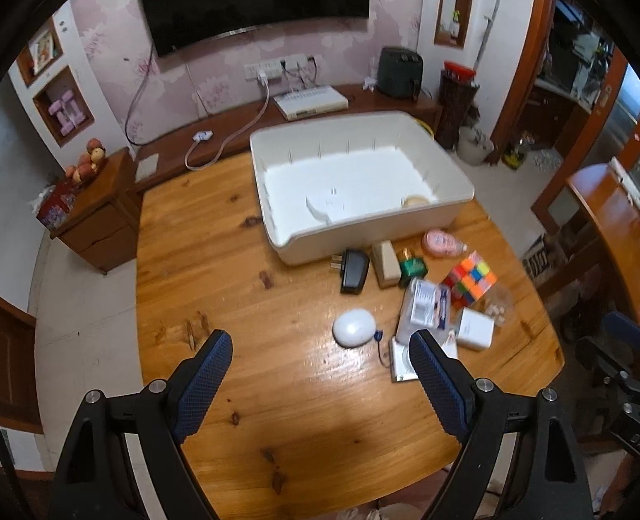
Pick the farther one: the point at [183, 83] or the point at [285, 151]. the point at [183, 83]
Is the point at [146, 234] more in the foreground than the point at [407, 358]? no
I'd like the distance from the camera to the point at [410, 325]. Answer in cm. ~26.5 centimetres
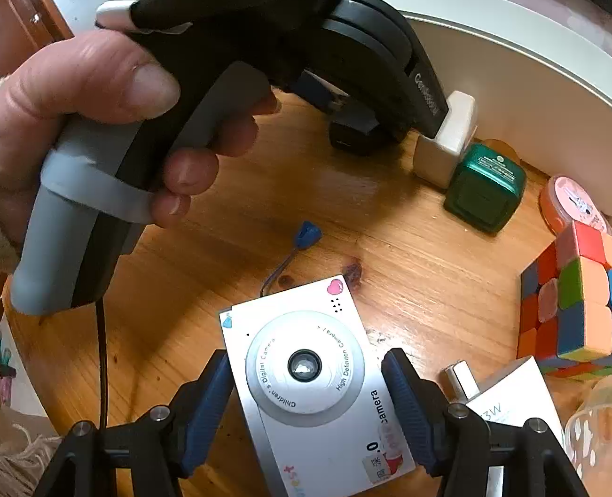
Pick the farther one: the point at [86, 284] or the point at [162, 284]. the point at [162, 284]
Is the point at [365, 220] more in the foreground than the point at [281, 98]? yes
I'd like the distance from the camera to the point at [402, 169]. Answer in cm. ~17.4 centimetres
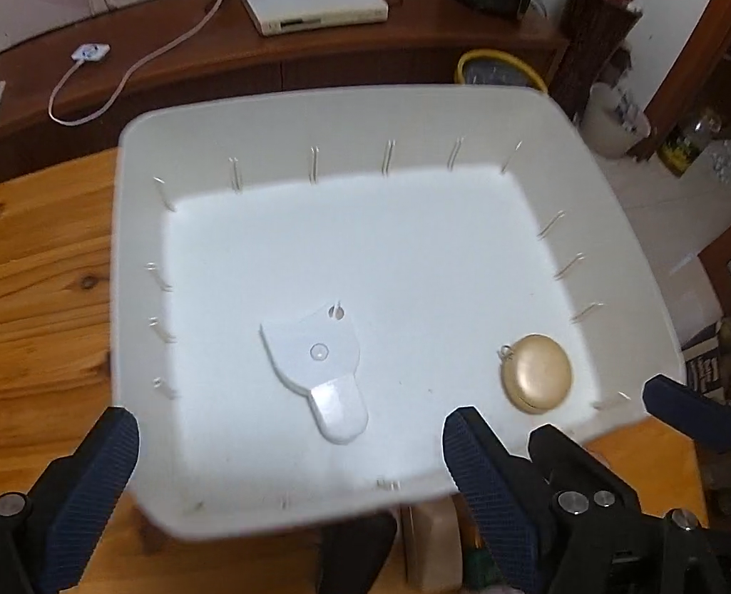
Pick the farther one: the point at [339, 166] or the point at [291, 328]. the point at [339, 166]
Is the point at [115, 363] more in the foreground than the point at [404, 435]? yes
I'd like the distance from the camera to the point at [648, 428]. Answer in cm. ~28.8 centimetres
